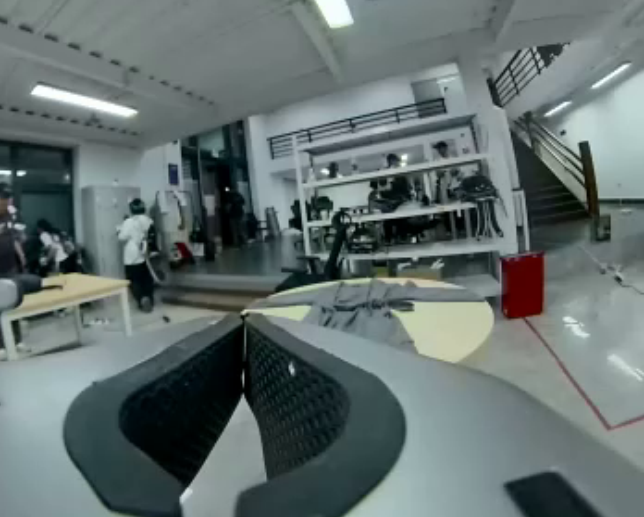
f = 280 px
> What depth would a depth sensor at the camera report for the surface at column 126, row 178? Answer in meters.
Approximately 3.87 m.
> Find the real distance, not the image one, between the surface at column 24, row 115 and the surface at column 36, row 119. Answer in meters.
Looks like 0.18 m.
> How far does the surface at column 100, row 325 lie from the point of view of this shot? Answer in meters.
Looks like 2.74 m.
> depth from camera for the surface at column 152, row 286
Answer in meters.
Close to 3.59 m.
